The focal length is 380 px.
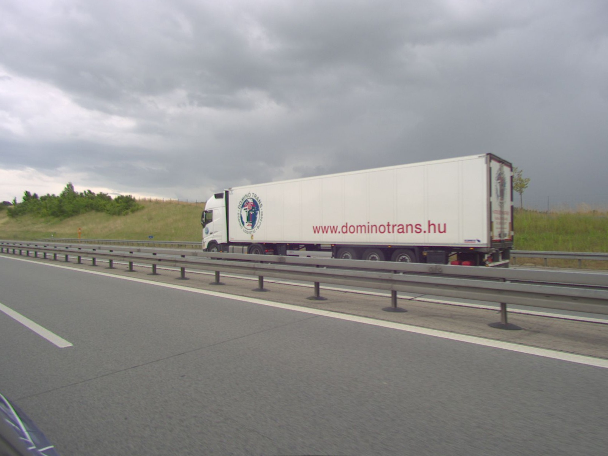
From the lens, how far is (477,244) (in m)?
11.8

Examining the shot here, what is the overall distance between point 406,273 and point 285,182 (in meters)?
11.0

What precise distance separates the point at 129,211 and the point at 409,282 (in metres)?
82.1

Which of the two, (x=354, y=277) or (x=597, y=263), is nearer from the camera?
(x=354, y=277)

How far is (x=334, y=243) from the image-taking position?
15804 millimetres

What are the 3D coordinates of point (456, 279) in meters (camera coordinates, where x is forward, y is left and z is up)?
(6.88, -2.81, -0.92)

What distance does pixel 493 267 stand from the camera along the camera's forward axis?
6095 millimetres

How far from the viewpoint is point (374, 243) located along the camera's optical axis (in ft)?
47.3

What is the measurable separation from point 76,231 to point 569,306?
86352 mm

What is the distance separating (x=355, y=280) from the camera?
24.9 ft

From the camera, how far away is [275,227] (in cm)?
1833

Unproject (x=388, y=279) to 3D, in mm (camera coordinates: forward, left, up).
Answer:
(7049, -1587, -940)

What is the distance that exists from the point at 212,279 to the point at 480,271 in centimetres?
949

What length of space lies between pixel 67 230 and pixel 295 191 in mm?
77749

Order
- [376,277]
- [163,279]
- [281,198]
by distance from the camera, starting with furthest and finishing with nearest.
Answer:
[281,198], [163,279], [376,277]

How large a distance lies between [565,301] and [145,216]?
71.2 meters

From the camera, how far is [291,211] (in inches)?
688

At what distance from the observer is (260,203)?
1894cm

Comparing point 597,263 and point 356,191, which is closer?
point 356,191

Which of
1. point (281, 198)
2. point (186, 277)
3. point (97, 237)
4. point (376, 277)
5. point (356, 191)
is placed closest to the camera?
point (376, 277)

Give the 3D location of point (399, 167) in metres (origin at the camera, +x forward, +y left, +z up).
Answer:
(13.71, -3.48, 2.16)

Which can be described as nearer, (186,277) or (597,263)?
(186,277)

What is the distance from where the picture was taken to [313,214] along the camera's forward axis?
16.6 meters
